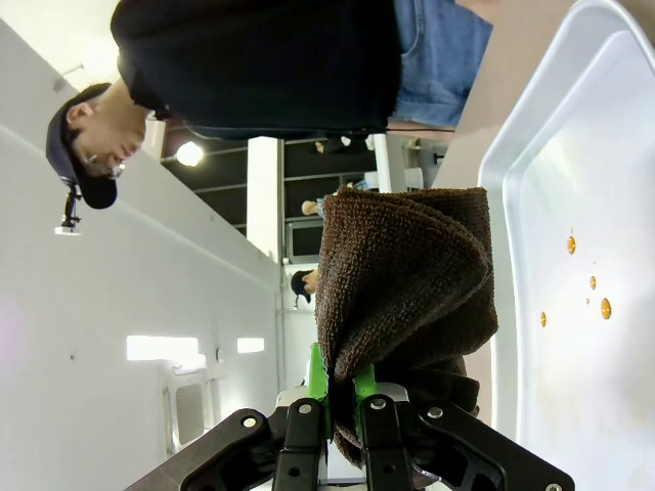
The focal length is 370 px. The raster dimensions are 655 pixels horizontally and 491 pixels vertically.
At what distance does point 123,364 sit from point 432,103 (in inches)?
90.06

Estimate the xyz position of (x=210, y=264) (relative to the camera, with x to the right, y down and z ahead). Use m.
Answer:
(-1.122, 0.115, 3.453)

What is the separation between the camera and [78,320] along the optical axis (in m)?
1.728

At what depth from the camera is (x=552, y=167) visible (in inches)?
10.18

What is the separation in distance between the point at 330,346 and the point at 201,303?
3293 mm

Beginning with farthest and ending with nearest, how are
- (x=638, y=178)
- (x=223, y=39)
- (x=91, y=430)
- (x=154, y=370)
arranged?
1. (x=154, y=370)
2. (x=91, y=430)
3. (x=223, y=39)
4. (x=638, y=178)

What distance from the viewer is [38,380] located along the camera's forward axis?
136.5 cm

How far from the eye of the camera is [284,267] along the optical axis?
5188 mm

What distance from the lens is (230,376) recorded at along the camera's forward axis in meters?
3.567

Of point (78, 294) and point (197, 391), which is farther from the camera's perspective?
point (197, 391)

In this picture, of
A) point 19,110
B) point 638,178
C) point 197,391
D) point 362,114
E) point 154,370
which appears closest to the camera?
point 638,178

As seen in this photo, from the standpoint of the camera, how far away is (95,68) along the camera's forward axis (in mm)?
2136

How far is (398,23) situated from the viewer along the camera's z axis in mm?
495

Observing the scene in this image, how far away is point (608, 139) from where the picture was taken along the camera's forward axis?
0.178 metres

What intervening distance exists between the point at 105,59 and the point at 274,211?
3139mm

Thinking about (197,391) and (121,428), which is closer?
(121,428)

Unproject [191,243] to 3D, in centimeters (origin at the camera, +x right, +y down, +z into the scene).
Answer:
(-119.4, -7.4, 313.9)

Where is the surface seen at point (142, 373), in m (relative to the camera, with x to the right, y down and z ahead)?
(-1.256, 0.825, 2.234)

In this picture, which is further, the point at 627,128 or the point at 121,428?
the point at 121,428

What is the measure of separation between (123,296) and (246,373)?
2096 mm

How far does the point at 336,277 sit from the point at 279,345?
5318 millimetres

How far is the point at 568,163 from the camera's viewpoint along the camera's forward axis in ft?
0.764

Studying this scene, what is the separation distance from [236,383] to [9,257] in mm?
2794
